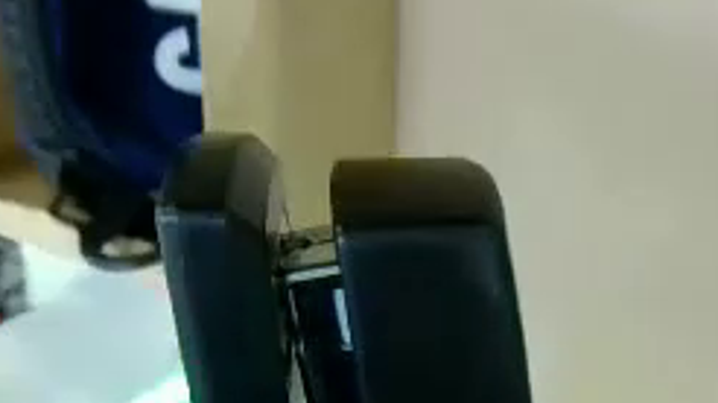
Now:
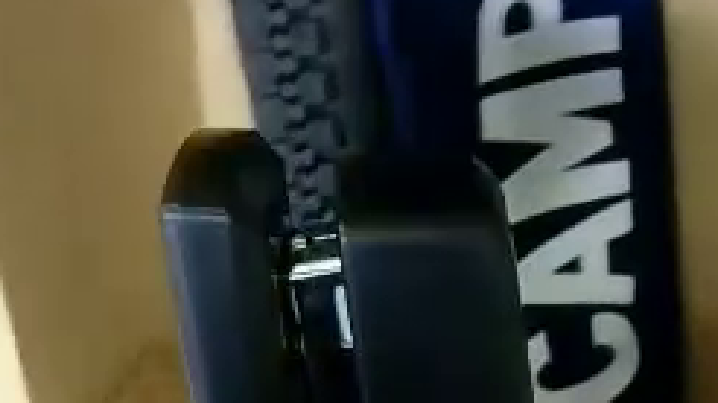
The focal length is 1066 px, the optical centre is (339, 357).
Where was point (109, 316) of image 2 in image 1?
out of view
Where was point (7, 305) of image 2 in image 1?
out of view
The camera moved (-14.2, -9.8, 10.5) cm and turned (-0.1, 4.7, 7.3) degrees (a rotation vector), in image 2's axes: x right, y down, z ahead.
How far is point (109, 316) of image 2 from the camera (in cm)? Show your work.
Match in image 1: out of view, so can't triangulate
Depth: about 29.1 cm
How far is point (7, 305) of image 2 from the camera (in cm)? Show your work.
Match in image 1: out of view, so can't triangulate
Depth: about 25.9 cm
